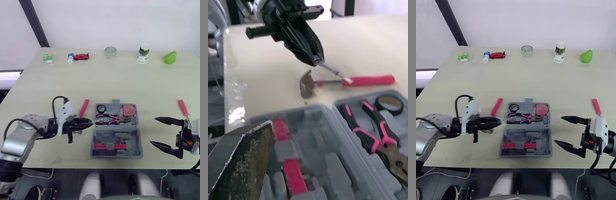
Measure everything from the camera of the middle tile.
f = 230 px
[request] Where along the depth axis is the spot at (253, 147), counting from the camera? No need to be exact.
[reply] 8 cm.
[request] Compute the depth of the pink-handled hammer @ (340, 81) in camera coordinates. No need to be exact.
[reply] 43 cm.
[request] Range to the spot at (397, 182)? No need to be exact.
[reply] 23 cm.
[request] Quick one: depth of the spot at (299, 162)? No need to be exact.
[reply] 27 cm.
[request] Find the depth of the spot at (351, 78). No need to be exact.
[reply] 42 cm.
[request] Please compute the straight-line distance between the spot at (299, 162) and the pink-handled hammer @ (340, 81). No need to be exact.
[reply] 21 cm.
[request] Between the spot at (240, 90) and the spot at (229, 127), which is nearer the lens?
[reply] The spot at (229, 127).
